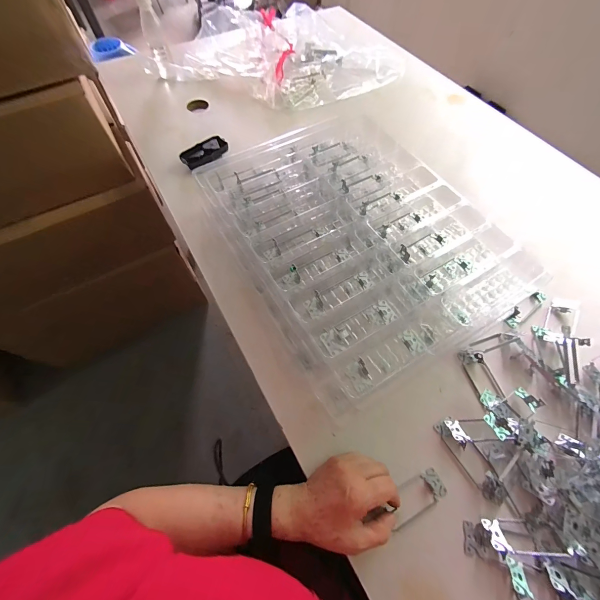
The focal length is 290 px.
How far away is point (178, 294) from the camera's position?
1.02 metres

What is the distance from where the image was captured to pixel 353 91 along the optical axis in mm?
793

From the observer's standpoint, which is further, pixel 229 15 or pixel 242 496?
pixel 229 15

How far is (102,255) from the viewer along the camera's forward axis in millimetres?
906

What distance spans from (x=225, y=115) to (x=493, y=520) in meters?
0.97

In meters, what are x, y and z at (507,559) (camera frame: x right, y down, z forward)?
(0.249, 0.311, 0.345)

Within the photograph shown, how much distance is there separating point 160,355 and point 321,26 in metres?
1.16

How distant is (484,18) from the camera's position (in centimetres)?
121.7

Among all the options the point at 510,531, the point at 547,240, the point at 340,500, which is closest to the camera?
the point at 340,500

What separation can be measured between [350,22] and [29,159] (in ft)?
3.12

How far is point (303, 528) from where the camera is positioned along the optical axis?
12.55 inches

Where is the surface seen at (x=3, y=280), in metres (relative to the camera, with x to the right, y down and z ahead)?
(-0.851, -0.056, 0.823)

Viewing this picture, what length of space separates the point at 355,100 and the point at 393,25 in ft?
3.95

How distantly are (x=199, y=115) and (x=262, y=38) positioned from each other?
0.33 meters

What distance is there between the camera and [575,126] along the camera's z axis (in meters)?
1.15

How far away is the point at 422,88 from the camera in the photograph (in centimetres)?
80.7

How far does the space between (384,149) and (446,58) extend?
1376 mm

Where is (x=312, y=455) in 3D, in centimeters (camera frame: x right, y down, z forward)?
(1.7, 21.8, 40.3)

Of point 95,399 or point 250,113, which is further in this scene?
point 95,399

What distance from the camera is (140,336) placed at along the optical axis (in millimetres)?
1019

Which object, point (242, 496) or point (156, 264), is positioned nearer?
point (242, 496)

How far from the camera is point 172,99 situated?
774 millimetres

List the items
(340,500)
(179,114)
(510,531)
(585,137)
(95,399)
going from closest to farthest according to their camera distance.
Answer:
(340,500) < (510,531) < (179,114) < (95,399) < (585,137)
